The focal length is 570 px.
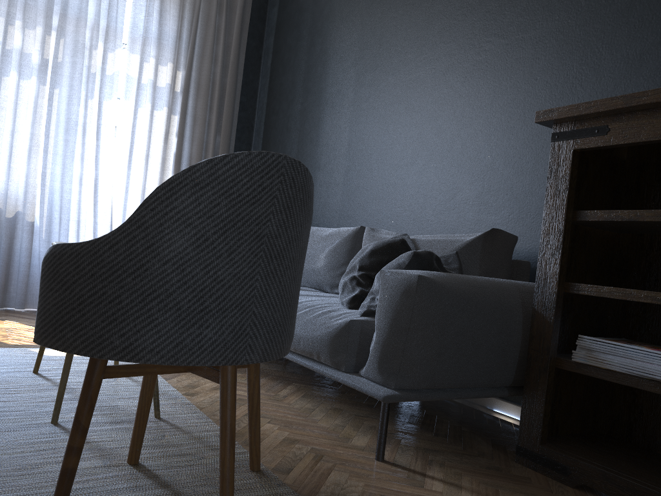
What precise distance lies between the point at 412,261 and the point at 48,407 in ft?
4.31

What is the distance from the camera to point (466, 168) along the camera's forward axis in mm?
2819

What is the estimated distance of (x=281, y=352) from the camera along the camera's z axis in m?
1.36

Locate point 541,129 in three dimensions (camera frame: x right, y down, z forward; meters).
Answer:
(0.91, -0.55, 2.46)

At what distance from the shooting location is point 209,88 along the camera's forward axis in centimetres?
462

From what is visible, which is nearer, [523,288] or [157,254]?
[157,254]

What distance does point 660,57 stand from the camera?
205 centimetres

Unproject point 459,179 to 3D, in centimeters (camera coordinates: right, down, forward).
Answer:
(64, -39, 285)

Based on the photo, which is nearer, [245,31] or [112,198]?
[112,198]

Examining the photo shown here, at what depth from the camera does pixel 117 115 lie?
4.68 metres

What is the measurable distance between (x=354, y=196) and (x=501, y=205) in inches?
47.8

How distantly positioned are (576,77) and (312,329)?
149 centimetres

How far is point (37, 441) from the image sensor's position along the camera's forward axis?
62.9 inches

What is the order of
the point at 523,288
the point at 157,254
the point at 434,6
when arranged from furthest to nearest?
1. the point at 434,6
2. the point at 523,288
3. the point at 157,254

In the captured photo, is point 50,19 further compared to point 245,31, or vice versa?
point 245,31

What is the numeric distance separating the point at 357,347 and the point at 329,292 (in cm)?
117

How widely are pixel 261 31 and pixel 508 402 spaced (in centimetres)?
395

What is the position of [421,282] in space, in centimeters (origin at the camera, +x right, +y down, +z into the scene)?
(27, 8, 172)

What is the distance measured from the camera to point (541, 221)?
7.92ft

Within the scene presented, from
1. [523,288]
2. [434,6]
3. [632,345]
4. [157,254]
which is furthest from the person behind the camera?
[434,6]

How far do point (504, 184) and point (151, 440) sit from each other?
1825 millimetres

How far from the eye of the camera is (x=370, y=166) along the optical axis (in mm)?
3513

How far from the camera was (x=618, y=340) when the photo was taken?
71.1 inches
